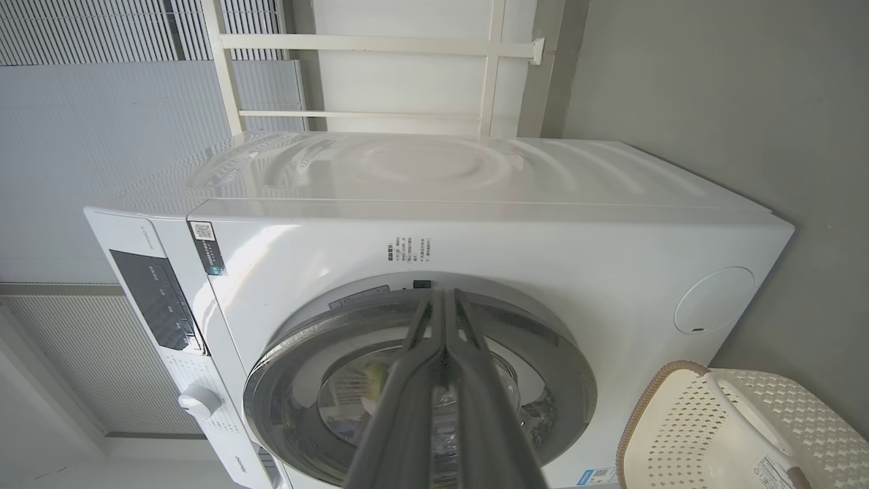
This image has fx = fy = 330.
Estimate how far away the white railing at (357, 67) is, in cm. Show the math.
Actual size ≈ 75.4 cm
Edges: (216, 67), (497, 67)
Size in pixels = 497 − 216 = 281 px
Depth = focal length × actual size / size in pixels = 330 × 75.4 / 281 = 88.5 cm
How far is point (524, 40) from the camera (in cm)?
93.9
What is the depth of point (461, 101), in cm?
100.6
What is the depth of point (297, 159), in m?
0.491
